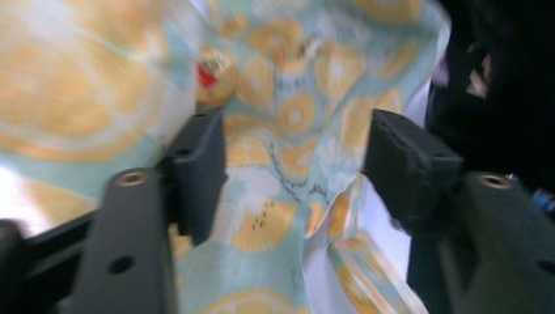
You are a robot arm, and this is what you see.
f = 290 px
Compute the depth of the spot at pixel (491,221) in camera coordinates. (in centimeters)
Answer:
6.4
Compute the depth of the spot at pixel (41,285) in camera coordinates. (in centimeters)
Answer:
6.2
Compute the depth of the spot at pixel (456,236) in camera coordinates. (in centimeters)
Answer:
7.6
Compute the depth of the spot at pixel (453,177) in camera coordinates. (in centimeters)
Answer:
8.1
Compute the depth of the spot at pixel (435,169) in camera coordinates. (in centimeters)
Answer:
8.0
Compute the depth of the spot at pixel (491,291) in camera coordinates. (in centimeters)
Answer:
5.8
depth from camera for the spot at pixel (140,274)
(in centimeters)
Answer:
4.9
